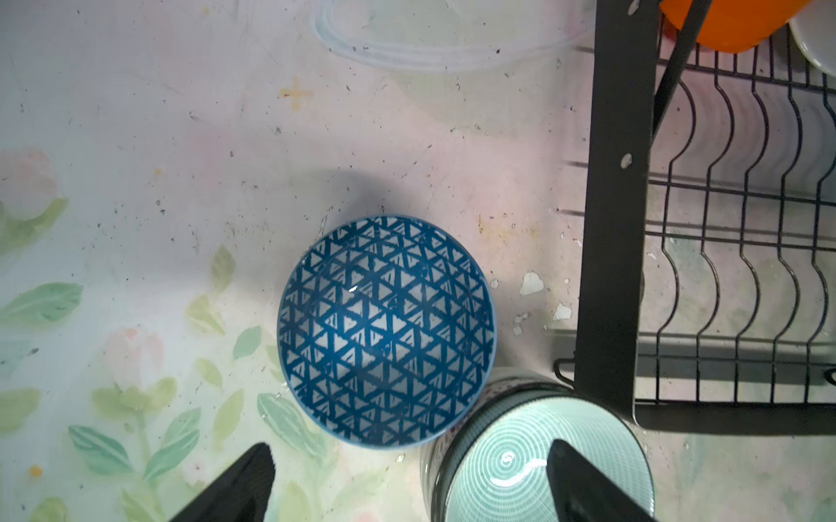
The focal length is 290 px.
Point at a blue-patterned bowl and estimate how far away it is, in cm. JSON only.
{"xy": [387, 314], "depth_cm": 20.4}
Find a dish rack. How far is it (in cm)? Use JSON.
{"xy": [706, 346], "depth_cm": 25.6}
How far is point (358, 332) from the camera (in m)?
0.201
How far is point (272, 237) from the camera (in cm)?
21.9
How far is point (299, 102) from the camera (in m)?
0.222
